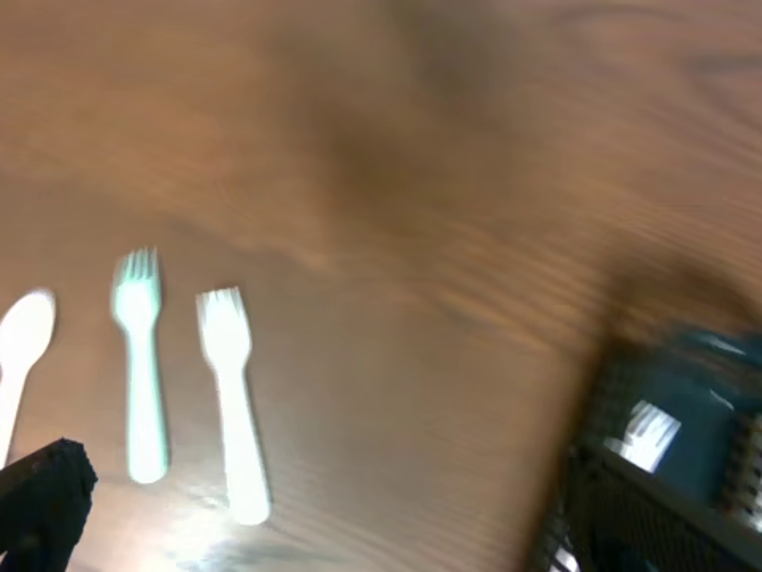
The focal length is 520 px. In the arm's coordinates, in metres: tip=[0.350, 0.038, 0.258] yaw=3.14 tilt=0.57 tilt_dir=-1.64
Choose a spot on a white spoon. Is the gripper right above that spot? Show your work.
White spoon: at (24, 326)
Going straight down, the gripper lands at: (300, 379)
Offset right in the picture ~ -0.196 m
Offset up in the picture ~ 0.036 m
Picture right, in the arm's axes = (cos(yaw), sin(yaw)) = (cos(3.14), sin(3.14)) = (-1.000, 0.002)
Picture up, in the arm's axes = (-sin(yaw), cos(yaw)) = (-0.002, -1.000)
Move = offset right * picture right + offset up * picture up = -0.196 * (-1.000, 0.002) + 0.036 * (-0.002, -1.000) = (0.196, -0.036) m
Goal = tip + move = (0.350, 0.038) + (0.196, -0.036) = (0.546, 0.002) m
Length of the move = sqrt(0.196**2 + (-0.036)**2) = 0.199 m
Lined up (within 0.02 m)? 0.199 >= 0.02, so no
